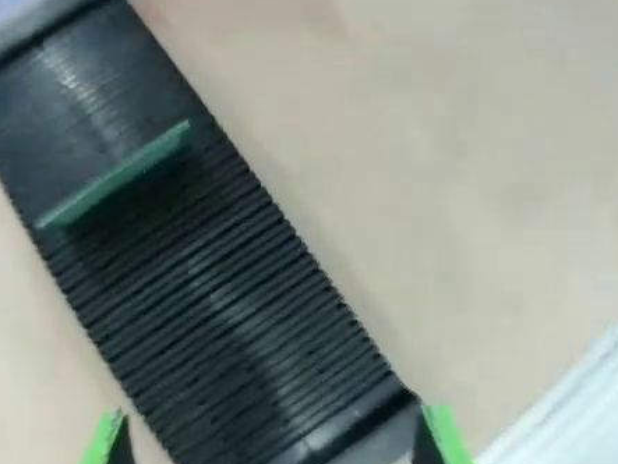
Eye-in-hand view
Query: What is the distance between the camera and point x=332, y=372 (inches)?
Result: It's 14.5 inches away.
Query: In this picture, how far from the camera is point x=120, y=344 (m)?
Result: 0.354 metres or so.
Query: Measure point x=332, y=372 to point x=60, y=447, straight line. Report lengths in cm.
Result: Straight line: 22.5 centimetres.
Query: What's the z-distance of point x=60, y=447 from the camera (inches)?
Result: Around 13.3 inches.
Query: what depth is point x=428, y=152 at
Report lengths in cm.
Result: Looks like 44.8 centimetres.
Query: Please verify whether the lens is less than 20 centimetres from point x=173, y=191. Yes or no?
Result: No
